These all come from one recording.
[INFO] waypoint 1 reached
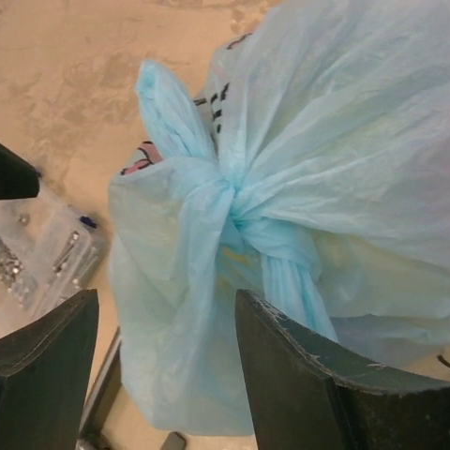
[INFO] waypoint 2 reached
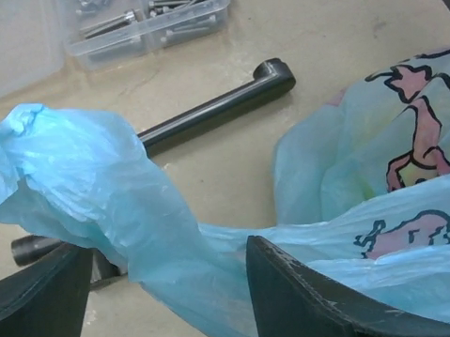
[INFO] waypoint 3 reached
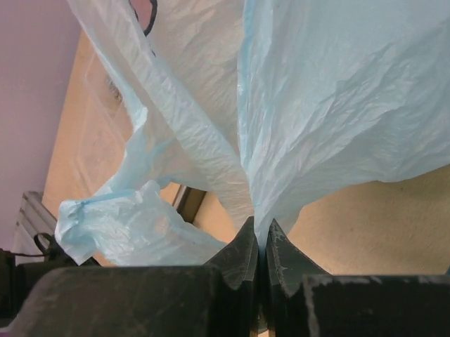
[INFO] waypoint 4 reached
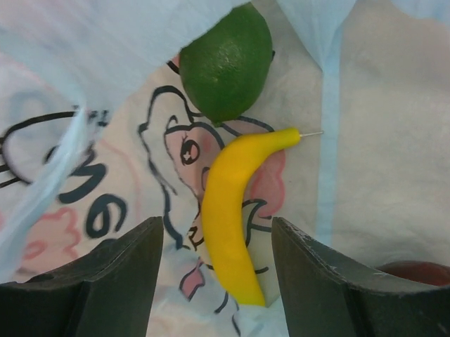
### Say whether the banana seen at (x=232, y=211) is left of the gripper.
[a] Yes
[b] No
b

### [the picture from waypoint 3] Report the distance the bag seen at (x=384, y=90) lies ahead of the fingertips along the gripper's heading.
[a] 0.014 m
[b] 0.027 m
b

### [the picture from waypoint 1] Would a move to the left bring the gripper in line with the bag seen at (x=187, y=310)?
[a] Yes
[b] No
b

